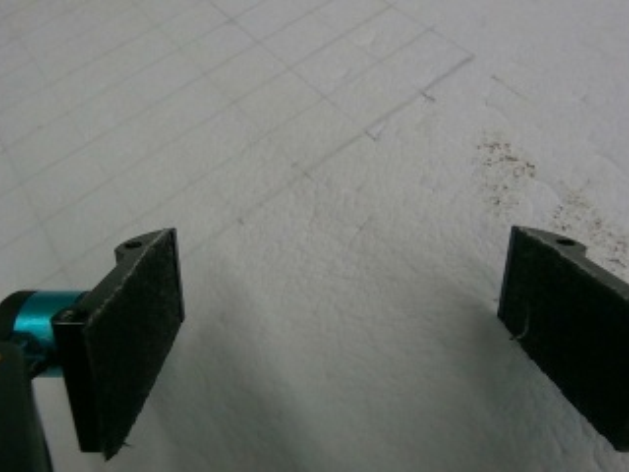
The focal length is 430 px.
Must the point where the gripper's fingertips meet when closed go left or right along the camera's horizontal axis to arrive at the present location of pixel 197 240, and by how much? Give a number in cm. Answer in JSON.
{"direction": "left", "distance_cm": 3.7}

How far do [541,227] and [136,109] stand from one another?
132 mm

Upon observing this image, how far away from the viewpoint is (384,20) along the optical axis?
158mm

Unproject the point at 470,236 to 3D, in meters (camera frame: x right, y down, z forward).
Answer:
(0.040, 0.000, 0.113)

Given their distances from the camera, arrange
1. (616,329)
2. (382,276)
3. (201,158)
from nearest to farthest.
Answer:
(616,329) → (382,276) → (201,158)

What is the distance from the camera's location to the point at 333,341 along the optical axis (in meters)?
0.102

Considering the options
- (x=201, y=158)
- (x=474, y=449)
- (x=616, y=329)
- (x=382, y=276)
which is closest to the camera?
(x=616, y=329)

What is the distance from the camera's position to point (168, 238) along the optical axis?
0.292 ft

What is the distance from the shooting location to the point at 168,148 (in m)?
0.136

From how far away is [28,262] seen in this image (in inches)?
4.70

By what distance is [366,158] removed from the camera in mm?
128

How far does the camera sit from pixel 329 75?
146 mm

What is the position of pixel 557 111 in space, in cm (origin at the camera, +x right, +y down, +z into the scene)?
(7.3, -3.7, 13.1)

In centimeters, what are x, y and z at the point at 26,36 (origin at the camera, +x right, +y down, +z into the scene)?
(-12.1, -8.4, 17.3)

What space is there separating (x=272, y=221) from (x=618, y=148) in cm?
9.9

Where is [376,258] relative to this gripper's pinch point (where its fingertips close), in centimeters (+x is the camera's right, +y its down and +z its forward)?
(1.2, -0.1, -0.1)

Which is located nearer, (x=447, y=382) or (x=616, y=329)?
(x=616, y=329)

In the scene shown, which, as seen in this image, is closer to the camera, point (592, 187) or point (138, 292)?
point (138, 292)

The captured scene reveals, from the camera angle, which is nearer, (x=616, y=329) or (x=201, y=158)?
(x=616, y=329)

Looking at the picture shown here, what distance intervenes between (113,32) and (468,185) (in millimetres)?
150

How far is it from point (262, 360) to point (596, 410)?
0.215 feet

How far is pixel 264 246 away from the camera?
0.380ft

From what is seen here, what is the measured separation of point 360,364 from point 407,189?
5.0 cm

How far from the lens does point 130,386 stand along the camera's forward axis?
7.0 cm

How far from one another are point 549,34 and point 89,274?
0.542ft

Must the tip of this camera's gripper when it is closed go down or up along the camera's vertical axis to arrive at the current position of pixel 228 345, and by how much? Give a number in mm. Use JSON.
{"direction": "down", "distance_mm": 20}

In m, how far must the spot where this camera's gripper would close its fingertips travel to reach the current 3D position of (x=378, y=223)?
0.017
